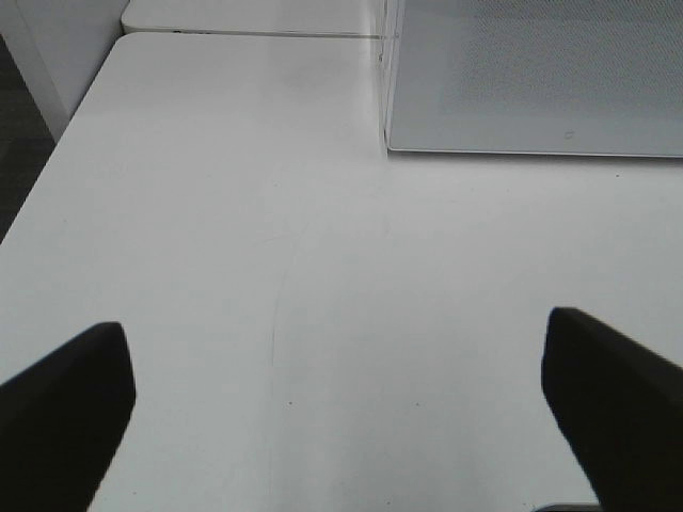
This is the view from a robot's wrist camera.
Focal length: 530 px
point <463, 17> z-depth (millimetres):
428
closer to viewer point <629, 156> vs point <621, 377>:
point <621, 377>
point <253, 217> depth (from camera) (millimetres):
488
depth reading for point <503, 496> (millimetres):
336
point <113, 80> distance from viewpoint (millimetres):
627
